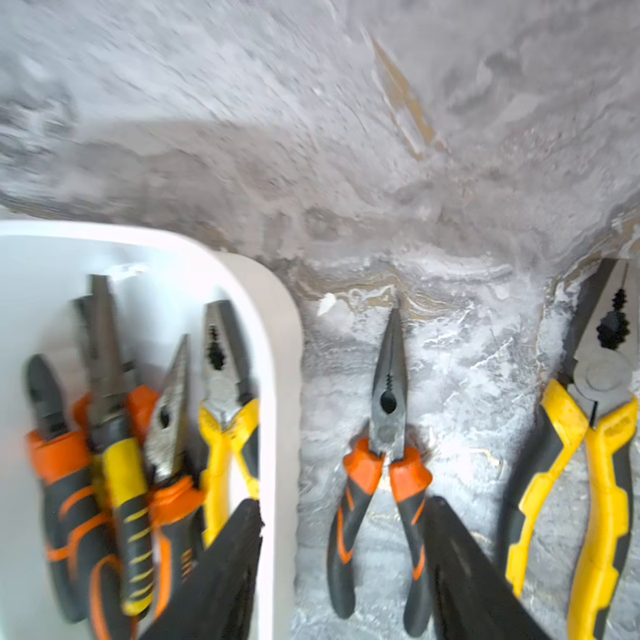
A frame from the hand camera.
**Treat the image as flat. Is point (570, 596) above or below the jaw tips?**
below

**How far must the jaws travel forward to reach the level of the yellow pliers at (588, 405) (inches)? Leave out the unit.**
2.3

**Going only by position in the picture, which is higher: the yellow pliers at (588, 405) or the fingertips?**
the yellow pliers at (588, 405)

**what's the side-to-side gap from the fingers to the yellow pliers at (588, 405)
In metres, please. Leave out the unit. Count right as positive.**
0.101

